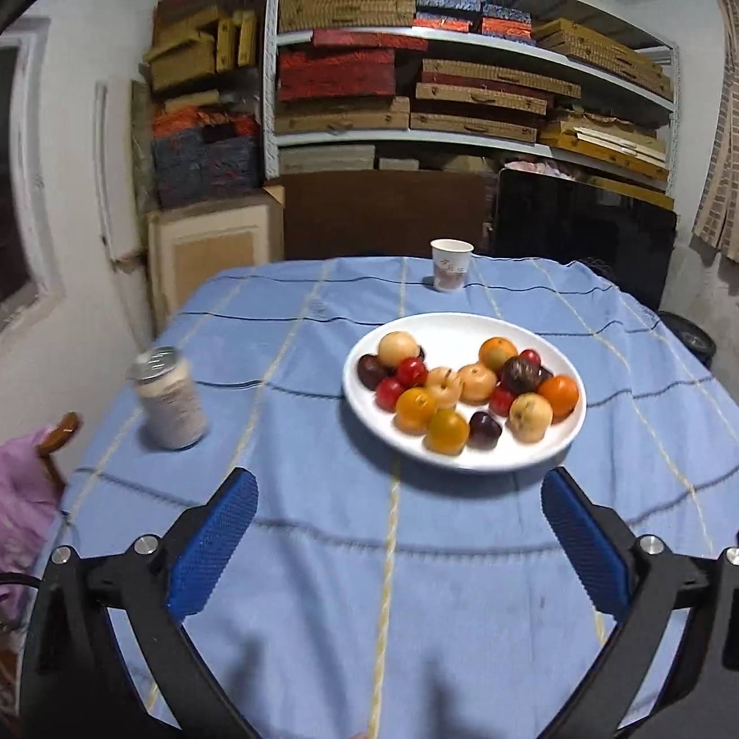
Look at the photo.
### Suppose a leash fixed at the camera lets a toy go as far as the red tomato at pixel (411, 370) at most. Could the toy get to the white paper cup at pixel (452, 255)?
no

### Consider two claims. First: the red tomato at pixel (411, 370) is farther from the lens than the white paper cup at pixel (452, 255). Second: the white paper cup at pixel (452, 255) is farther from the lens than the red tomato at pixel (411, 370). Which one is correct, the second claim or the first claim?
the second claim

